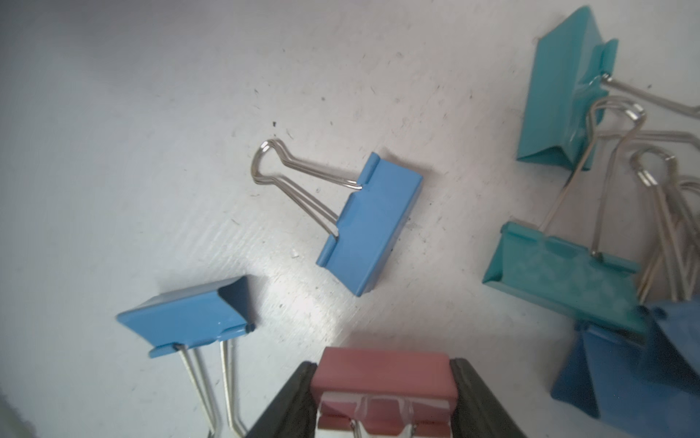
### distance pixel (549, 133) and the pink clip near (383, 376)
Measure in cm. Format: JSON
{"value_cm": 10}

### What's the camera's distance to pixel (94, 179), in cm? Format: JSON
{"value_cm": 13}

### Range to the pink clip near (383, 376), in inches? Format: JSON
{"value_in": 3}

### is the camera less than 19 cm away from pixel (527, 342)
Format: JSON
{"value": true}

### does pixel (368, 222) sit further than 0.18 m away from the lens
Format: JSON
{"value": false}

